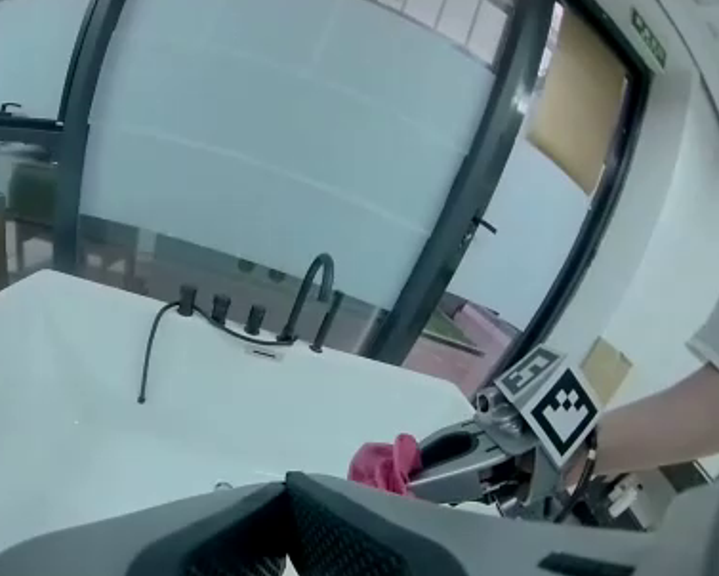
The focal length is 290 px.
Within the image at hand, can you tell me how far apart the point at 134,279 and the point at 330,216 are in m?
0.934

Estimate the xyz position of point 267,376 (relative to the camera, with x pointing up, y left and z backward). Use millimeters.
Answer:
(-255, 259, -775)

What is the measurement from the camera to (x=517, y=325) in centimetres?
174.4

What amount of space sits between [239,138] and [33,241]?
1.099m

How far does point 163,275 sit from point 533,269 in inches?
75.69

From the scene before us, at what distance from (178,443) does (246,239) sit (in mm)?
846

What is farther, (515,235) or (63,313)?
(515,235)

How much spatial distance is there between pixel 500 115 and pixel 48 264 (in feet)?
7.159

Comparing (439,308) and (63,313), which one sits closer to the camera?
(63,313)

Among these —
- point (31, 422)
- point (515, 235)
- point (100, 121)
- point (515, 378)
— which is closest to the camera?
point (515, 378)

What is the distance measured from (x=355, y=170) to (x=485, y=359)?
1.337 metres

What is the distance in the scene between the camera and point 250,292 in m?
1.245

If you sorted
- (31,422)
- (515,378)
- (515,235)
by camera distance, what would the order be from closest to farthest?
(515,378) → (31,422) → (515,235)

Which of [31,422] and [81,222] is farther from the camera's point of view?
[81,222]

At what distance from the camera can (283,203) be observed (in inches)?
45.48

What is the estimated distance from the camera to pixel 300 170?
3.718 feet

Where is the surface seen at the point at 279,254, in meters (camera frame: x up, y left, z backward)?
(0.151, 0.338, -1.224)

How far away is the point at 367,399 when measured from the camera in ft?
2.923

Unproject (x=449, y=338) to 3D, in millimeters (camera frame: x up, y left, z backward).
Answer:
(-271, -507, -1631)

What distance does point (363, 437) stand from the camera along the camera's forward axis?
0.914 m

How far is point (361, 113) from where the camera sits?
112.2 cm

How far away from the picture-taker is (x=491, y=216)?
4.718 ft

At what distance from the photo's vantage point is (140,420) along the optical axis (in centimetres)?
65.5
